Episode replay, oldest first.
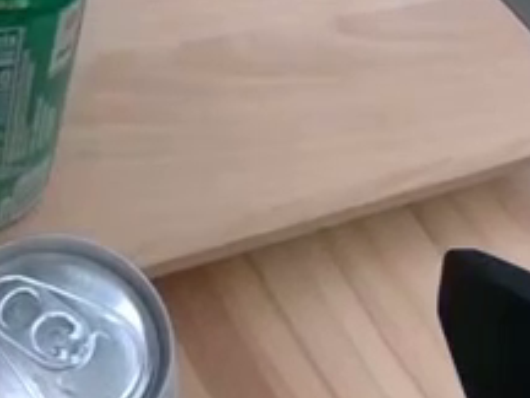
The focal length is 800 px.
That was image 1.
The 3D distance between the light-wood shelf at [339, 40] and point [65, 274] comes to 9.7 inches.
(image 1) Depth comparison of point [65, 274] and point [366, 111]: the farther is point [366, 111].
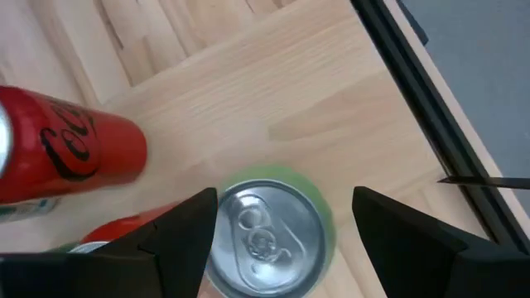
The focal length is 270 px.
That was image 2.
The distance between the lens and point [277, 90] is 9.6 inches.
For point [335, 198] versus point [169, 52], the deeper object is point [169, 52].
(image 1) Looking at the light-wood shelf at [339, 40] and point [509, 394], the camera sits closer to point [509, 394].
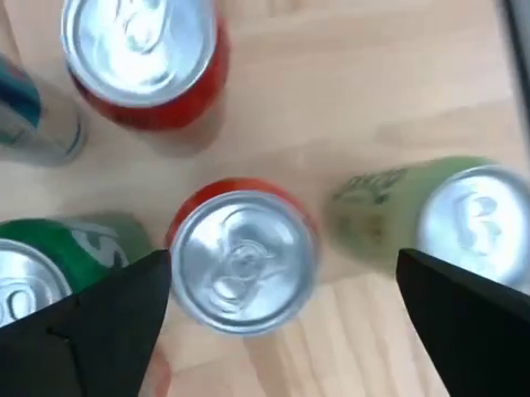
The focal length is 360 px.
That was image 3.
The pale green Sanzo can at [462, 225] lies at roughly 5.4 inches from the camera.
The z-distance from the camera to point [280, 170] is 10.2 inches.
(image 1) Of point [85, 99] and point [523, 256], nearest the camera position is point [85, 99].
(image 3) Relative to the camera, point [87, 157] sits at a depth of 9.6 inches.
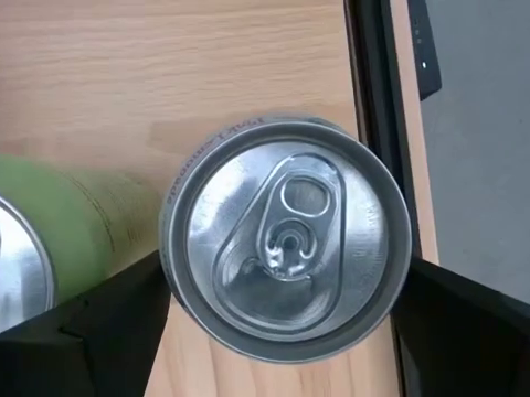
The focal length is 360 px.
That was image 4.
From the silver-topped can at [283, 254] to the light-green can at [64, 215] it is 2.2 inches.
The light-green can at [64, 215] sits 3.5 inches from the camera.
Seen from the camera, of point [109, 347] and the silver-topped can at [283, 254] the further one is the silver-topped can at [283, 254].
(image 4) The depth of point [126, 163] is 8.0 inches.
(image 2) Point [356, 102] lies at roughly 9.2 inches from the camera.
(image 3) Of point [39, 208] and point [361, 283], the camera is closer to point [39, 208].
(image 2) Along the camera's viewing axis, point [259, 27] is 9.8 inches out.
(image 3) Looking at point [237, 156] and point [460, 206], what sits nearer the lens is point [460, 206].
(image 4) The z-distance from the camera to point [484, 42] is 42.4 inches.
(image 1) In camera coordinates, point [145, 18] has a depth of 14.6 inches.
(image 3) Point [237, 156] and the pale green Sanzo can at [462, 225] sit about 6.2 inches from each other.
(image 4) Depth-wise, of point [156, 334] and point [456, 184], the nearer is point [156, 334].
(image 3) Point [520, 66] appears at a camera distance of 10.7 inches.
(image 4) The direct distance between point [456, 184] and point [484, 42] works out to 16.7 inches.
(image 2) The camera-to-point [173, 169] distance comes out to 9.9 inches.
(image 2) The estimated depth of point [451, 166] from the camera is 9.1 inches.
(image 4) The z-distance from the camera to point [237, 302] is 3.4 inches.
